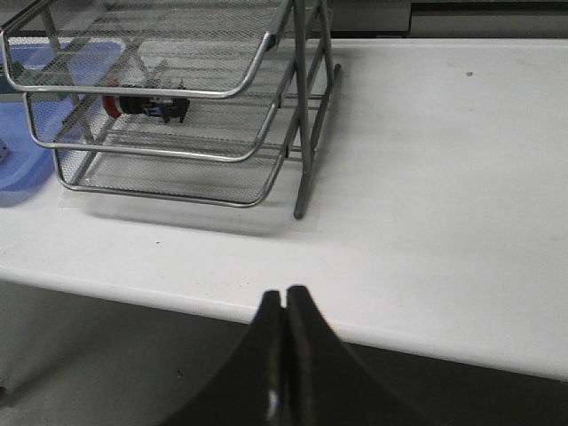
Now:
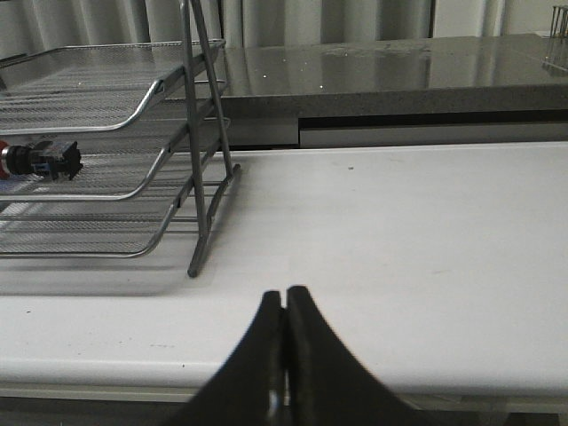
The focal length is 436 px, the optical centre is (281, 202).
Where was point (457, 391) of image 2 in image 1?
[553, 379]
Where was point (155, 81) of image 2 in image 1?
[266, 32]
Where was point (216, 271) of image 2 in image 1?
[320, 213]
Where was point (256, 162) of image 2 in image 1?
[359, 59]
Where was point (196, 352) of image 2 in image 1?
hidden
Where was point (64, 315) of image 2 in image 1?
[188, 250]
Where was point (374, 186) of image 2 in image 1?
[495, 105]
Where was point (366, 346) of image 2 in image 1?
[468, 322]
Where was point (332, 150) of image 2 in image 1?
[449, 42]
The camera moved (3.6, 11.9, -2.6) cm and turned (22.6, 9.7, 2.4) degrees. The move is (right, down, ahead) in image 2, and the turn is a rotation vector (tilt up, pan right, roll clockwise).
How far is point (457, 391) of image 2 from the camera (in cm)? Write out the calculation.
Same point in image 1: (553, 379)
Lens distortion: small
Without the rotation = (553, 379) rotated by (-22.6, -9.7, -2.4) degrees = (528, 584)
Shift in y = 584 - 391 = 193 px
Pixels from centre = 584 - 202 = 382 px
Depth = (focal length × move down - pixels from centre × move ahead) / shift = (436 × 11.9 - 382 × (-2.6)) / 193 = (5188.4 - (-993.2)) / 193 = 6181.6 / 193 = 32.0 cm
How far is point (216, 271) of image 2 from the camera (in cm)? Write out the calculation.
Same point in image 1: (320, 213)
Lens distortion: small
Without the rotation = (320, 213) rotated by (-22.6, -9.7, -2.4) degrees = (250, 397)
Shift in y = 397 - 271 = 126 px
Pixels from centre = 397 - 202 = 195 px
Depth = (focal length × move down - pixels from centre × move ahead) / shift = (436 × 11.9 - 195 × (-2.6)) / 126 = (5188.4 - (-507)) / 126 = 5695.4 / 126 = 45.2 cm
